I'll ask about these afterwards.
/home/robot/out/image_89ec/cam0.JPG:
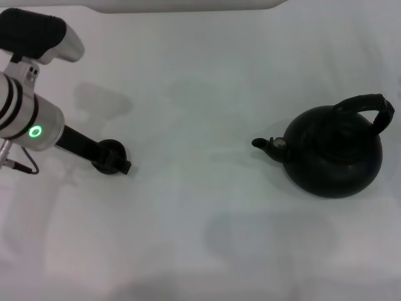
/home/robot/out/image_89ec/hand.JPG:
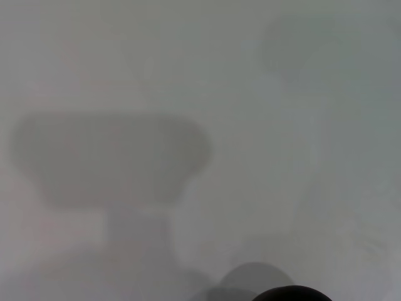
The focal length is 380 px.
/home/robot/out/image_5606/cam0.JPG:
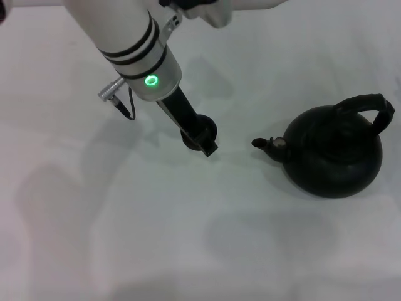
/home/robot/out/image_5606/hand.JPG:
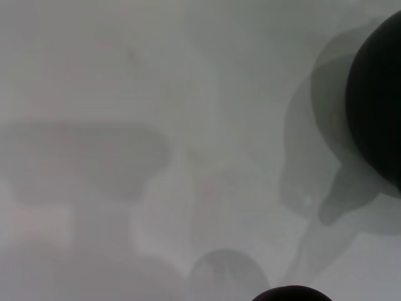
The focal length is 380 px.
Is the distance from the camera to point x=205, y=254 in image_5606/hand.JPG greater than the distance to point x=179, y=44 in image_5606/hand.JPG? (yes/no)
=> no
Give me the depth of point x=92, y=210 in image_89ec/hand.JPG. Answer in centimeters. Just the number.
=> 18.7
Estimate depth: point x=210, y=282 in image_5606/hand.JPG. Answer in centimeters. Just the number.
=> 22.1
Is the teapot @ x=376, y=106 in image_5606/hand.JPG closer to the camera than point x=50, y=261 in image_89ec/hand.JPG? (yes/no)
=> no
